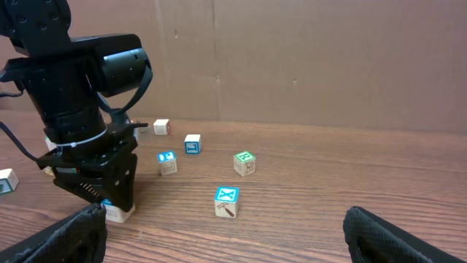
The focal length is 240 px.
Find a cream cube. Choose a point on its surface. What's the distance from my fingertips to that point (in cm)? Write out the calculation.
Where the fingertips would meet: at (230, 217), depth ≈ 9.5 cm
Cream cube: at (244, 158), depth ≈ 41.9 cm
Forward = object depth - fingertip depth = 41.9 - 9.5 = 32.4 cm
Right of the fingertips ≈ 2.3 cm
Down from the fingertips ≈ 1.4 cm
Total distance = sqrt(forward^2 + right^2 + down^2) = sqrt(32.4^2 + 2.3^2 + 1.4^2) = 32.5 cm
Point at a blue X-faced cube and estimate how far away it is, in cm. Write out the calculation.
Position in the image: (193, 138)
Edge pixels: (193, 134), (193, 153)
Size in pixels = 153 - 134 = 19 px
Real size ≈ 3.9 cm
Depth = focal length * real size / size in pixels = 240 * 3.9 / 19 = 49.3 cm
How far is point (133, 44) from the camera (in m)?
0.285
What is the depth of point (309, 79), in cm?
56.2
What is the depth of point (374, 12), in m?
0.478
